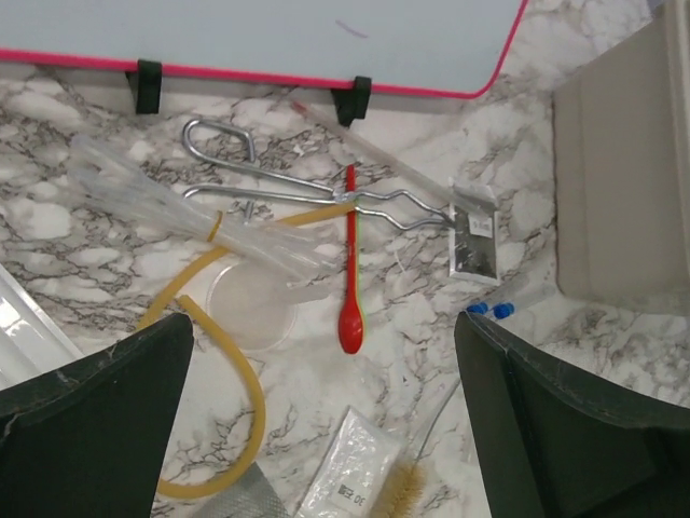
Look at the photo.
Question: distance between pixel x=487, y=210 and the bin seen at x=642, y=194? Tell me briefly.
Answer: About 0.132 meters, straight-line.

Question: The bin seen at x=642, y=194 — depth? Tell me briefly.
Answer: Around 0.406 meters.

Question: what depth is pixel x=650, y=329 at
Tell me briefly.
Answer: Maybe 0.561 meters.

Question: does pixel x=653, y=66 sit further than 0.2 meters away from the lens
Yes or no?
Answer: Yes.

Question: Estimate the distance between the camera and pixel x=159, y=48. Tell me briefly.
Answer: 0.279 meters or so.

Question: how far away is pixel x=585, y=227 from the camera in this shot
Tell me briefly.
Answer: Somewhere near 0.459 meters.

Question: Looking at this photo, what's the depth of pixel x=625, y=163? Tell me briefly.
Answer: Roughly 0.427 meters.

